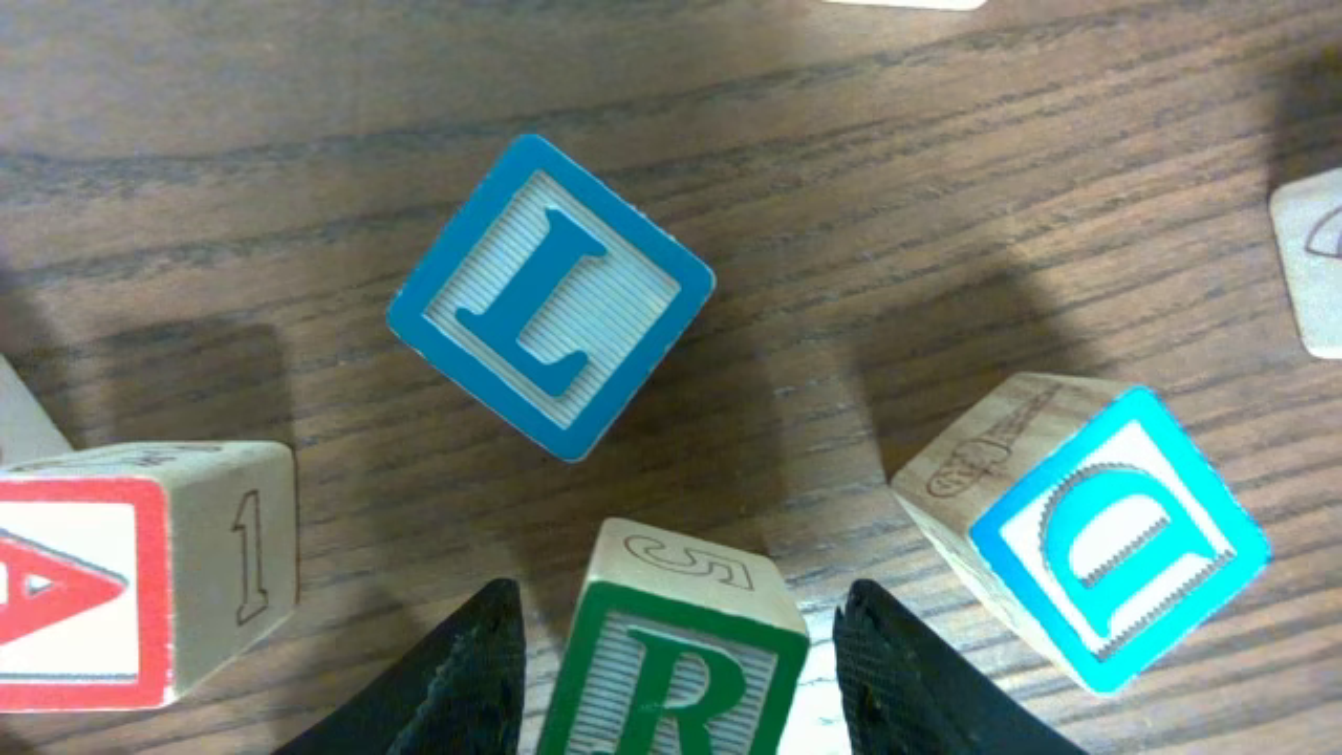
Q: how wide would u say the blue-topped cube at (x=552, y=296) is
A: The estimated width of the blue-topped cube at (x=552, y=296) is 0.030 m.
